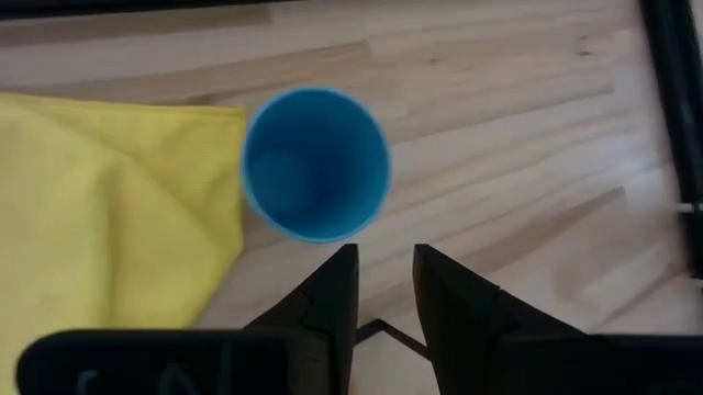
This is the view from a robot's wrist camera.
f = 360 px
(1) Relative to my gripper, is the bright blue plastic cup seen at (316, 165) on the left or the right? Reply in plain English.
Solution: That's left.
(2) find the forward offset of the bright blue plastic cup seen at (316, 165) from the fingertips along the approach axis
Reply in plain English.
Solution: 165 mm forward.
